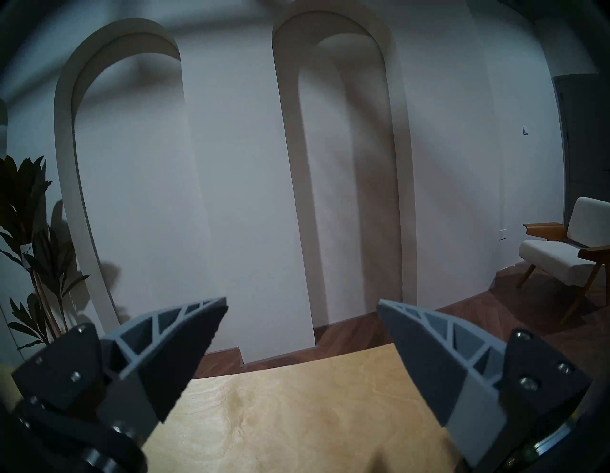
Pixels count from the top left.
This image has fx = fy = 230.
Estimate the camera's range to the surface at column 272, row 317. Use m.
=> 1.493 metres, roughly.
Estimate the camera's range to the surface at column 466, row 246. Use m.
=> 1.753 metres, roughly.
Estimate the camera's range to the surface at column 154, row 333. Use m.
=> 0.069 metres, roughly.
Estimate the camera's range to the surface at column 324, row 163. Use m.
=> 1.591 metres, roughly.
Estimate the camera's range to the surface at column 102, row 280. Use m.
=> 1.339 metres, roughly.
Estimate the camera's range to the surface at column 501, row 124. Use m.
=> 1.766 metres, roughly.
